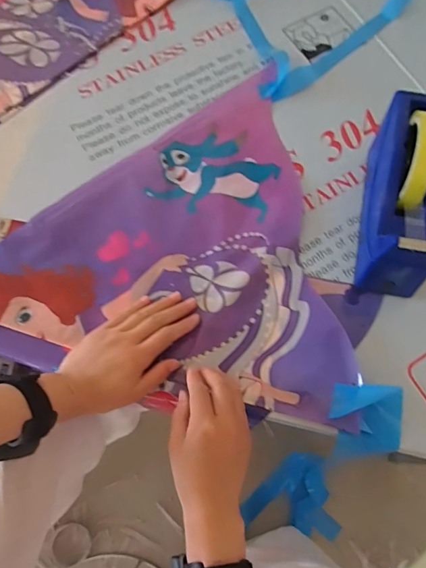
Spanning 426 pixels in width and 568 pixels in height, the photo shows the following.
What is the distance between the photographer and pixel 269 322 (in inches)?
17.58

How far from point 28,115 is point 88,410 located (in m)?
0.428

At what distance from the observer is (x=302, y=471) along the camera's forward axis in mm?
747

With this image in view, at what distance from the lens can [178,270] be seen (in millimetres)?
483

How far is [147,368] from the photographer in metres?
0.412

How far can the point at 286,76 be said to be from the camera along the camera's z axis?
1.939 ft

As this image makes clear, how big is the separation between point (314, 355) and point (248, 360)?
0.245ft

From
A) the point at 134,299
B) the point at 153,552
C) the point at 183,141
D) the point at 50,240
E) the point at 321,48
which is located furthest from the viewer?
the point at 153,552

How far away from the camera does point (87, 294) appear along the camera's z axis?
475 millimetres

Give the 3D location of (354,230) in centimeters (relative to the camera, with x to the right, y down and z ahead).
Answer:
(17.8, -6.4, 48.9)

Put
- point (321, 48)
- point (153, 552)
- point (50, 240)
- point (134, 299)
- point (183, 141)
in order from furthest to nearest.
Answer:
point (153, 552), point (321, 48), point (183, 141), point (50, 240), point (134, 299)

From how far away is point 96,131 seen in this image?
586 millimetres

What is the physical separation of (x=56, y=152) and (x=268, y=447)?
26.08 inches

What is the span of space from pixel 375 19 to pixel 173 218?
44.5 centimetres

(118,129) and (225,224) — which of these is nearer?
(225,224)

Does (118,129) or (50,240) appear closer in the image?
(50,240)

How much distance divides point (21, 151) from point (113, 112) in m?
0.132

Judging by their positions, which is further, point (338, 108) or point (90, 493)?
point (90, 493)

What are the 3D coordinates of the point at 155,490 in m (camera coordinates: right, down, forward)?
(-0.123, 0.442, 0.777)

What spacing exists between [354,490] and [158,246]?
70.1 centimetres

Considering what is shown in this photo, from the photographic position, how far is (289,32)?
63.8 centimetres

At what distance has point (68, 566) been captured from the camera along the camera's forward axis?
72.1 cm

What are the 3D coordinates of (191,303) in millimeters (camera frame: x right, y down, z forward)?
(-24, 27, 457)
